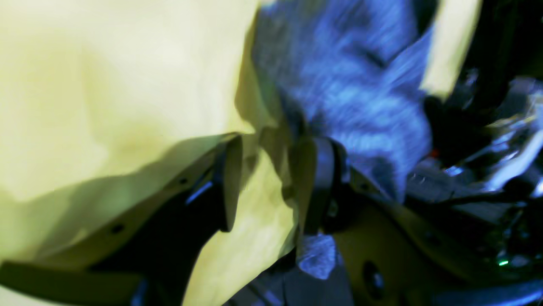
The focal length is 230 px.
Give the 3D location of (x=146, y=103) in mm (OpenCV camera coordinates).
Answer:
(-55, -22, 97)

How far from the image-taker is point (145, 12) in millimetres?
85

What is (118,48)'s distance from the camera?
8.3 centimetres

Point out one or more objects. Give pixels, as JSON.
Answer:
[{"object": "T-shirt", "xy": [348, 85]}]

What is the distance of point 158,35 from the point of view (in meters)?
0.091

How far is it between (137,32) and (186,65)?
22 mm

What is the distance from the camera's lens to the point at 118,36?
0.082 metres

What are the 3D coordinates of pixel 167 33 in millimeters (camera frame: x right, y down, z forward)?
(-44, -50, 93)

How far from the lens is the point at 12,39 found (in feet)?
0.210

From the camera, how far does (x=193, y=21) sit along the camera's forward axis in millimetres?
99

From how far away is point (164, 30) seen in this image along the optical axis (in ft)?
0.302

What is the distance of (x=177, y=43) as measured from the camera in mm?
97
